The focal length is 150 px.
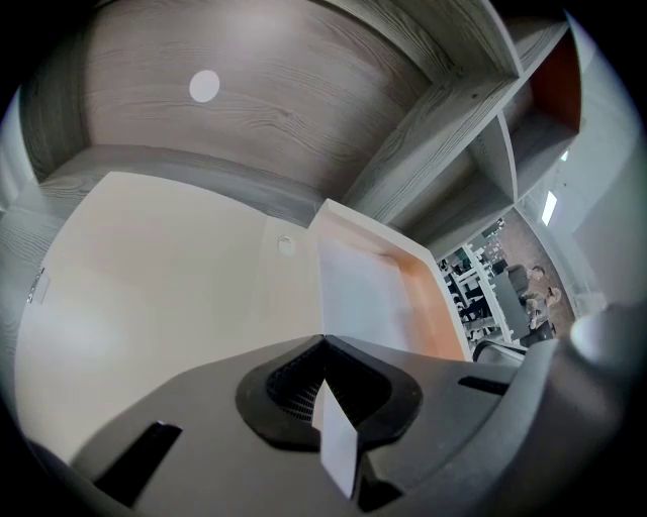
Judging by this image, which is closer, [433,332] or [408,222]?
[433,332]

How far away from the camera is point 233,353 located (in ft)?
0.32

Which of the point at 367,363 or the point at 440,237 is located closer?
the point at 367,363

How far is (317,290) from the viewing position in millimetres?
163

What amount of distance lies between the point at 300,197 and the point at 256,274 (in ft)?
0.54

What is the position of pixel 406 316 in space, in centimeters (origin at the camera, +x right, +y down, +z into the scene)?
(13.2, 8.8, 21.2)

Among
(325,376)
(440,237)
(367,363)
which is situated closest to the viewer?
(367,363)

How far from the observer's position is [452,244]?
308 millimetres

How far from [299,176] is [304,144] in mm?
59

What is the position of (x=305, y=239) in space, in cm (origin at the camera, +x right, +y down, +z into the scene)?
(-2.1, -2.7, 19.6)

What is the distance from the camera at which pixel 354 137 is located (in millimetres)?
214

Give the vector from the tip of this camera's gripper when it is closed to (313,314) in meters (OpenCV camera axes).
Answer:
(-0.016, 0.001, 0.038)

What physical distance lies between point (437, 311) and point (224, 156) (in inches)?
16.78

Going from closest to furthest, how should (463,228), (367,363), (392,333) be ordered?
(367,363), (392,333), (463,228)

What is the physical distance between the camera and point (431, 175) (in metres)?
0.15

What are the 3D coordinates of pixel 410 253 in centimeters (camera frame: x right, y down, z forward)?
(13.3, -1.0, 21.0)

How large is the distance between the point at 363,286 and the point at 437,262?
0.913ft

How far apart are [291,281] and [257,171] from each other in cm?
20.9

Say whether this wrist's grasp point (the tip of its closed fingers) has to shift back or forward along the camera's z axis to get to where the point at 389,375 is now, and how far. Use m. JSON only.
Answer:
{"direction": "back", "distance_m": 0.055}

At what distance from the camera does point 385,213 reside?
20.2 cm

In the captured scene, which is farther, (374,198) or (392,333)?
(374,198)

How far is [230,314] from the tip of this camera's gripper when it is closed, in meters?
0.08

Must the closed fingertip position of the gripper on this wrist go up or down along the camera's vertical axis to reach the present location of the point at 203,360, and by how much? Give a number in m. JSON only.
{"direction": "down", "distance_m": 0.021}

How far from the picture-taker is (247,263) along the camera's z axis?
13.9cm

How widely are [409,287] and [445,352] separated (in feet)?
0.41

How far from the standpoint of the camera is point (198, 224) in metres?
0.13

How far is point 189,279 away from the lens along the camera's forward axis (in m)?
0.10
